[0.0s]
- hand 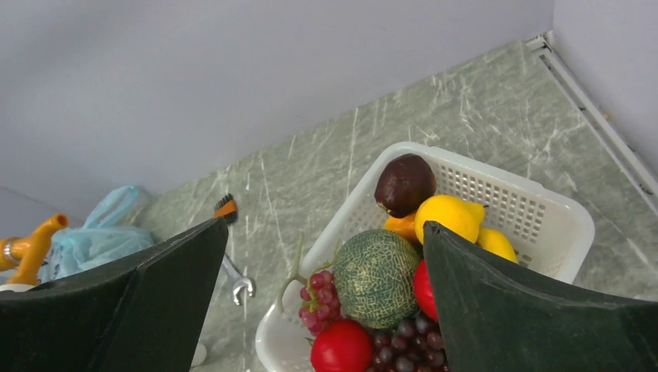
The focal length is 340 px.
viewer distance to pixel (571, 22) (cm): 52.5
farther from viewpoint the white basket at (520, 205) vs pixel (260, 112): pixel (260, 112)
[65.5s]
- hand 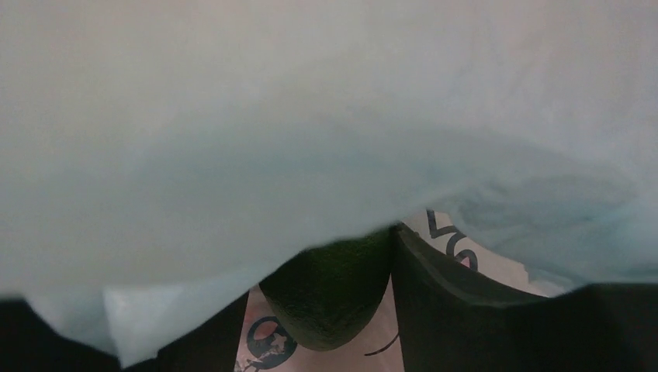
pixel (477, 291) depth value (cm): 7.2
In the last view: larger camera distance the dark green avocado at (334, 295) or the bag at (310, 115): bag
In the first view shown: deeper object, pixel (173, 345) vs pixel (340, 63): pixel (340, 63)
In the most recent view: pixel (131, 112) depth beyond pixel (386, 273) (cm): 4.1
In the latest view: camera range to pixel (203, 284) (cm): 7.9
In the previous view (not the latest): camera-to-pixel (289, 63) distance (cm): 60.8
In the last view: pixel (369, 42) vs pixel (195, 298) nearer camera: pixel (195, 298)
